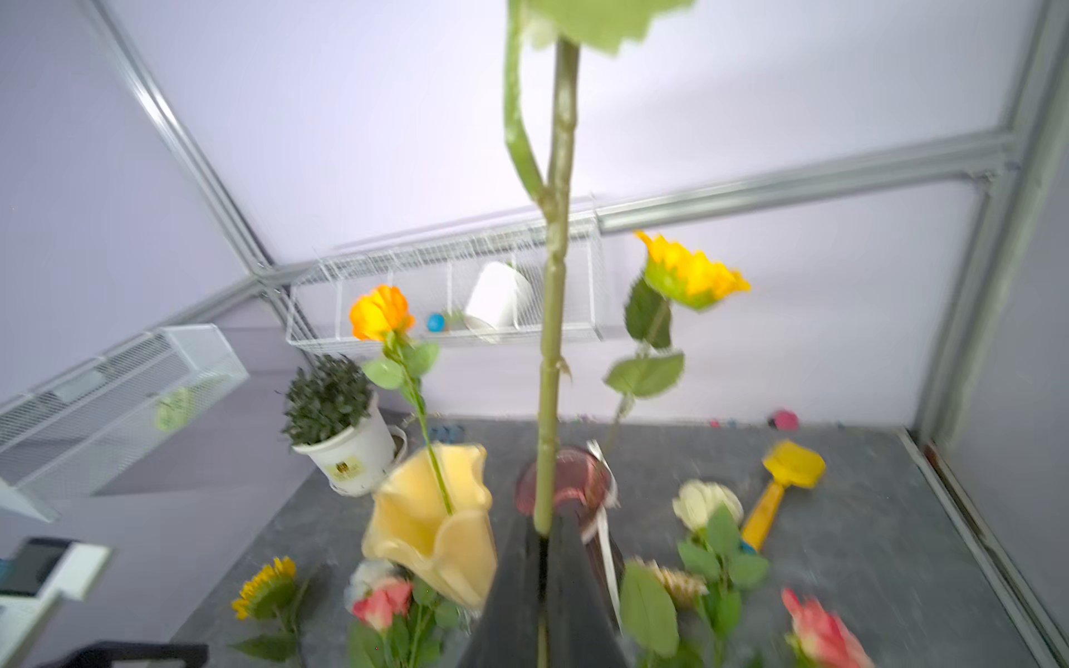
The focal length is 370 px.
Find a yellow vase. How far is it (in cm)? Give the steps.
Location: (410, 511)
Edges: (374, 503), (491, 530)
Span in the image = √((491 − 374)² + (530 − 503)²) = 120 px
Actual span ≈ 13.5 cm
Distance from the camera = focal length × actual span / span in the image = 370 × 13.5 / 120 = 41.6 cm
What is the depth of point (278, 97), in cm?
60.9
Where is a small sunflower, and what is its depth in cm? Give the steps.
Location: (269, 592)
Edges: (254, 577), (282, 608)
Span in the image = √((282 − 254)² + (608 − 577)²) = 42 px
Actual span ≈ 6.2 cm
Distance from the camera = focal length × actual span / span in the image = 370 × 6.2 / 42 = 54.6 cm
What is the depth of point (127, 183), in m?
0.642
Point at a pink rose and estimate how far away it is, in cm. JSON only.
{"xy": [825, 641], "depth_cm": 36.5}
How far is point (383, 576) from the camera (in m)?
0.540
